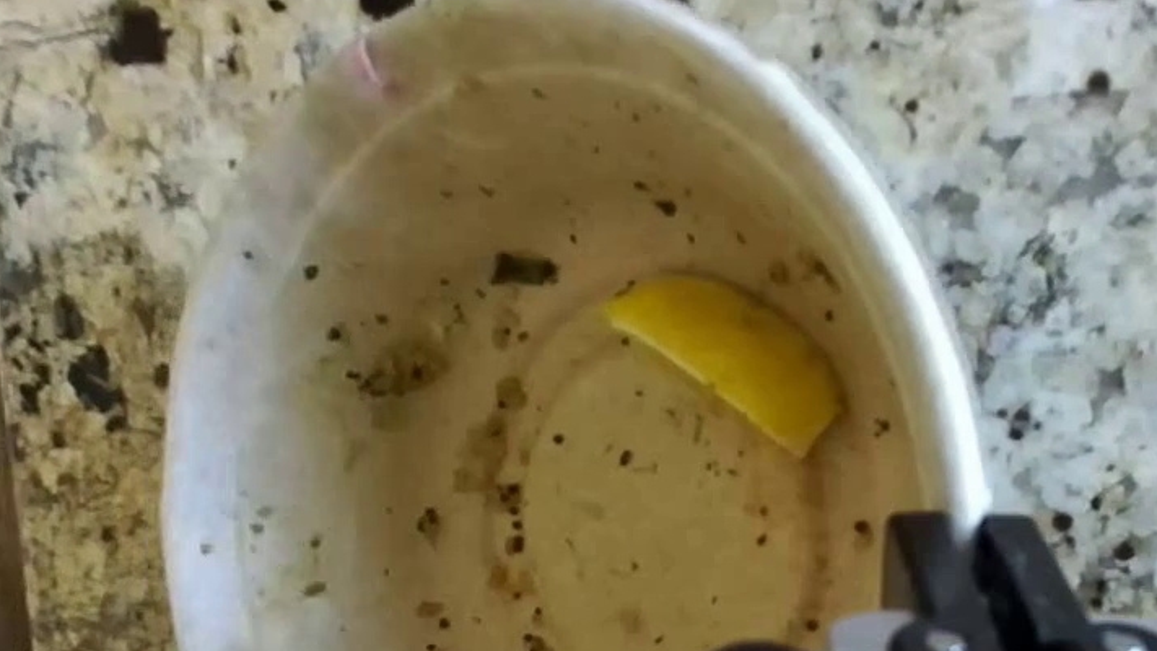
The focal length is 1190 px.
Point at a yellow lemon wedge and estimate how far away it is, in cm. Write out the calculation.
Pixel: (721, 336)
Endpoints: (643, 282), (834, 417)
Span in pixels = √((834 − 643)² + (417 − 282)²) = 234 px
Actual span ≈ 5.1 cm
Depth = focal length × actual span ÷ span in pixels = 1190 × 5.1 ÷ 234 = 25.9 cm
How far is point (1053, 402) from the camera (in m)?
0.261
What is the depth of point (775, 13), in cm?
26.7
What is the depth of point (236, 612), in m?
0.256
